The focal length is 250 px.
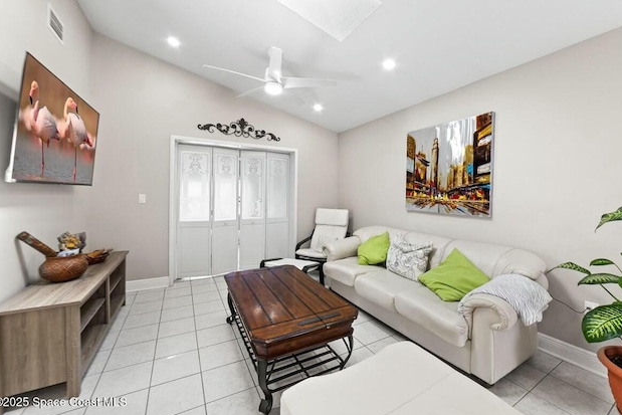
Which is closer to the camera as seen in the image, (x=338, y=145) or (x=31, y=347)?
(x=31, y=347)

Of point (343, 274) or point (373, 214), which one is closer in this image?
point (343, 274)

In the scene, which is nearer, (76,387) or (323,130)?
(76,387)

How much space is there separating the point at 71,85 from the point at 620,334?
4.56 metres

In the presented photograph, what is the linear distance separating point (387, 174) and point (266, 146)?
203 centimetres

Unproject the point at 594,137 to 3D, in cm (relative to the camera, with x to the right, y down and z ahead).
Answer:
(213, -53, 185)

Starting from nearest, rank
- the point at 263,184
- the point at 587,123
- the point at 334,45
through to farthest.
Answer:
the point at 587,123, the point at 334,45, the point at 263,184

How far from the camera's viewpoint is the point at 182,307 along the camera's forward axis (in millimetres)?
2943

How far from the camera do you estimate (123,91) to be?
3267 mm

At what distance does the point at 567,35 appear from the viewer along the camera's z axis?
6.08 feet

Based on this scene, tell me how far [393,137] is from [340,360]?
2.92 metres

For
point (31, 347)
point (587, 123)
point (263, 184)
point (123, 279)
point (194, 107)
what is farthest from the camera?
point (263, 184)

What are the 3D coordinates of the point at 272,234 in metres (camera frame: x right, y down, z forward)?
(-0.69, 0.49, 4.52)

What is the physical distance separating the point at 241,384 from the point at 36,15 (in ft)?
10.4

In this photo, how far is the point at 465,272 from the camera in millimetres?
2120

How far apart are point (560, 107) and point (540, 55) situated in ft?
1.57

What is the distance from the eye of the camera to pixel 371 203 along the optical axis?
4020 mm

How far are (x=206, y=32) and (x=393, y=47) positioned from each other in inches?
78.6

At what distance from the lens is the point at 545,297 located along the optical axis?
1.74m

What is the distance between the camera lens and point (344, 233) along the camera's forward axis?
4248mm

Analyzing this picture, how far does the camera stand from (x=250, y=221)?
4333 mm

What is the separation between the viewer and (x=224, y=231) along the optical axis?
4.14 m

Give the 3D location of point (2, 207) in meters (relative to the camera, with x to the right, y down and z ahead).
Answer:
(-1.99, 0.00, 1.62)
